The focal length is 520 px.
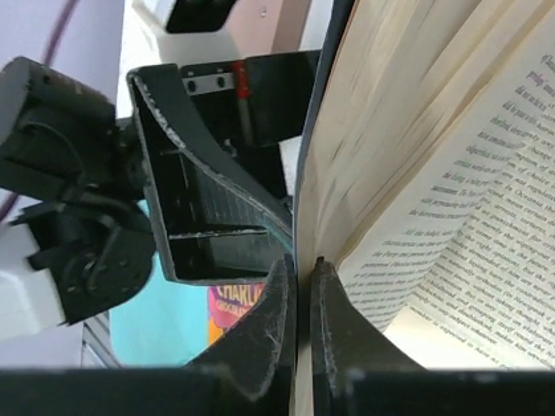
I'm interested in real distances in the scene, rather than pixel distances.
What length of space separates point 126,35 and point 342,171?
1.905 ft

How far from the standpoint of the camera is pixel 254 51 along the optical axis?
41.6 cm

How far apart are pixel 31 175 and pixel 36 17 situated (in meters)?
0.437

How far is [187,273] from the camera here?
0.808 ft

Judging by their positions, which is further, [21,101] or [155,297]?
[155,297]

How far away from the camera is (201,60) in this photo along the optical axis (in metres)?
0.286

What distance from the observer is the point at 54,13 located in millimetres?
651

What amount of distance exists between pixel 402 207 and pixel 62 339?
2.450ft

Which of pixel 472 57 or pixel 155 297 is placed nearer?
pixel 472 57

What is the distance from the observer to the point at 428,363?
1.053ft

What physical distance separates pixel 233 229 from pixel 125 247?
127 millimetres

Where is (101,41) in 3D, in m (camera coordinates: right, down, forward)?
(-0.231, -0.219, 0.693)

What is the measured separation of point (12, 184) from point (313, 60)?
0.182 metres

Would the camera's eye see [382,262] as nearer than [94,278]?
Yes

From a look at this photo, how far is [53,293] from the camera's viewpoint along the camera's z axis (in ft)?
1.067

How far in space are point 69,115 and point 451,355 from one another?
25.9 centimetres

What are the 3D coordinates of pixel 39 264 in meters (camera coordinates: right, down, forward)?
(-0.143, 0.034, 0.320)

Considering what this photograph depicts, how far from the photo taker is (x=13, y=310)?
319mm

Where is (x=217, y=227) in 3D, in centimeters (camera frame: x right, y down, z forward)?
(-2.7, 0.9, 23.9)

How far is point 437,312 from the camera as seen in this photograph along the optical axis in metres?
0.314

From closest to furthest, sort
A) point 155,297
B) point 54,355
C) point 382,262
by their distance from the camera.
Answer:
1. point 382,262
2. point 155,297
3. point 54,355

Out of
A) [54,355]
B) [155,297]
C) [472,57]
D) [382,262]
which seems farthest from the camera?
[54,355]

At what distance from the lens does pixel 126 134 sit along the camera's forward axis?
0.311 metres
